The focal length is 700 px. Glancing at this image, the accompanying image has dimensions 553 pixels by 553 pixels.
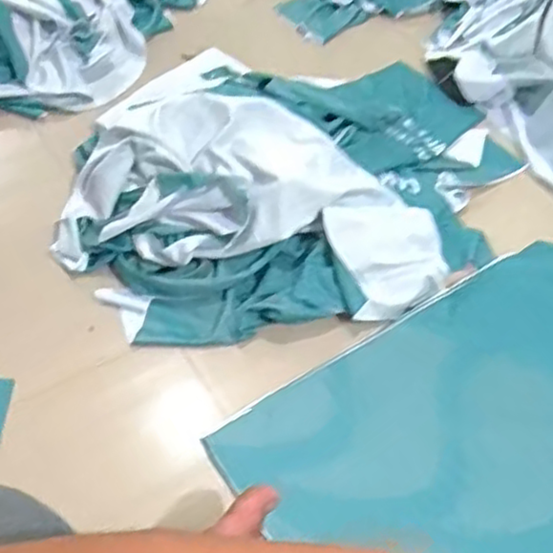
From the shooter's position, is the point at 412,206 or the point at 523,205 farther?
the point at 523,205

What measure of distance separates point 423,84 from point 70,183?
20.87 inches

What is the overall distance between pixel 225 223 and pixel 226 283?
0.213 ft

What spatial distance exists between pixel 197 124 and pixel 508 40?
55.7 centimetres

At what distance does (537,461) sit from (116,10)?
799 millimetres

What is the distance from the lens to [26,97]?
909 millimetres

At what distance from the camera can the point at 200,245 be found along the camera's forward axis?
74.9cm

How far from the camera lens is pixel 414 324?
0.751 m

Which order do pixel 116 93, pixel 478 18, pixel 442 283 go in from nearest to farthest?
pixel 442 283, pixel 116 93, pixel 478 18

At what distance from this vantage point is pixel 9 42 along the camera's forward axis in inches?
35.94

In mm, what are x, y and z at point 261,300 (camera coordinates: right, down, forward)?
(-16, 25, 742)

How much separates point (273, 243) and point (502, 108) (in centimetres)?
45.1

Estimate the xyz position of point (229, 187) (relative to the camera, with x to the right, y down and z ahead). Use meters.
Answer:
(-0.050, -0.095, 0.748)

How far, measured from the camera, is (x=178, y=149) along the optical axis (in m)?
0.789

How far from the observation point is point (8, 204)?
82.0 centimetres

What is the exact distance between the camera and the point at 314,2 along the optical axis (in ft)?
3.627

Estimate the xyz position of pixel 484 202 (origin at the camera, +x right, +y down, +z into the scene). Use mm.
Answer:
(263, -94, 885)

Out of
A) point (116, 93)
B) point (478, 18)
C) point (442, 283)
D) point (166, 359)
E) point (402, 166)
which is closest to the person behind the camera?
point (166, 359)

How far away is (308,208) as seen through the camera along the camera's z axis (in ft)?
2.502

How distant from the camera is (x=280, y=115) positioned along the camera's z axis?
786mm

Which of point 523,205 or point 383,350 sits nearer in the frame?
point 383,350

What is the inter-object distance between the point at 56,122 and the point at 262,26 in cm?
36.1

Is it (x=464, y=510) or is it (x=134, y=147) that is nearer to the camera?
(x=464, y=510)
